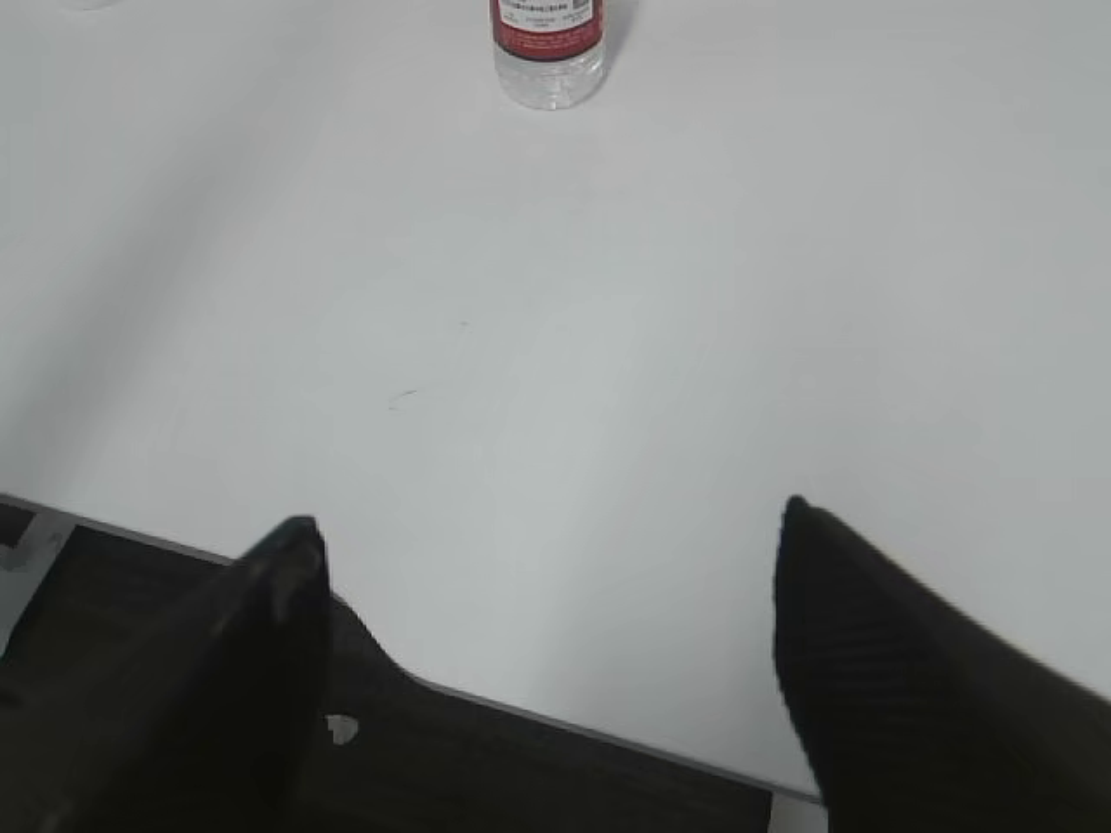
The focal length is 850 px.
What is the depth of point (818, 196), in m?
0.457
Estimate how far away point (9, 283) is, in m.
0.443
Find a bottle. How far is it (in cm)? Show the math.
Position in the image: (549, 44)
Edges: (495, 55), (604, 55)
Apparent size = 604 − 495 = 109 px
True size ≈ 6.1 cm
Depth = focal length × true size ÷ apparent size = 850 × 6.1 ÷ 109 = 47.6 cm
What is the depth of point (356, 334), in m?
0.419
